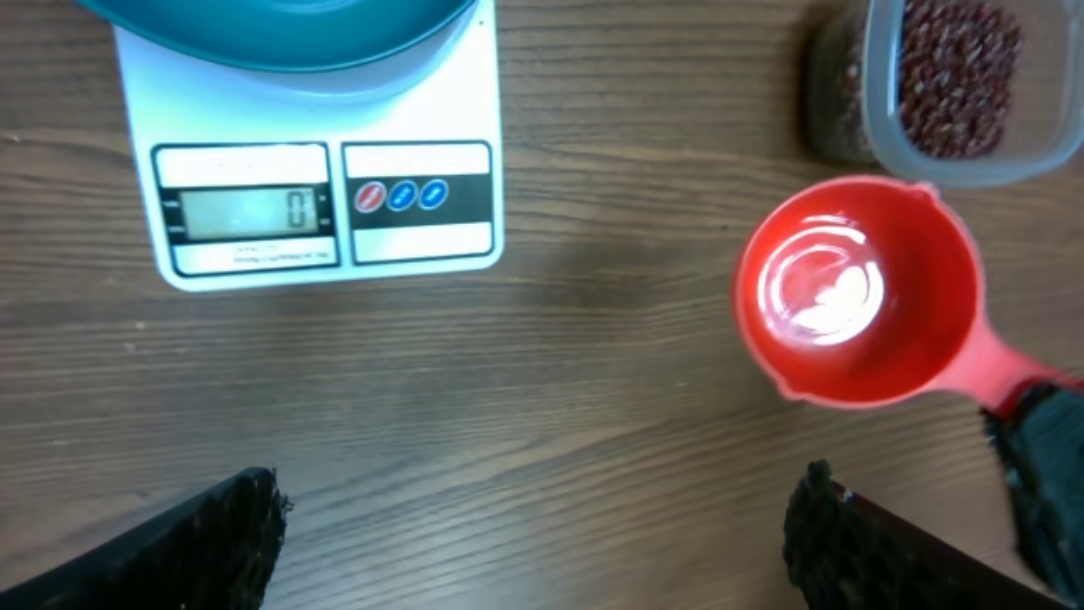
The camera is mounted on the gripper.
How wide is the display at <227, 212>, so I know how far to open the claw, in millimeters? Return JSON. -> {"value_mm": 20}
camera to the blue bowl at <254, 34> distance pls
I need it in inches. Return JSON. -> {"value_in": 8.0}
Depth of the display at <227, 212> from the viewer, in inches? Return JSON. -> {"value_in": 9.2}
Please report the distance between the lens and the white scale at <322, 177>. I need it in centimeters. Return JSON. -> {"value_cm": 24.2}
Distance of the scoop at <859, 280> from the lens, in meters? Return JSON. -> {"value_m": 0.168}
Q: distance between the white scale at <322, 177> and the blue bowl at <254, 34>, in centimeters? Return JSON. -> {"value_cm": 6.0}
